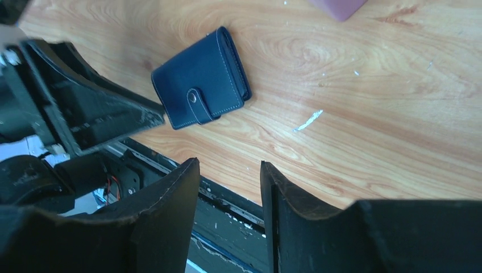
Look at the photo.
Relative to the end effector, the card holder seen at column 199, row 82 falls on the left.
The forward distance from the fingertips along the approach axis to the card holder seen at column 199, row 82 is 11.4 cm.
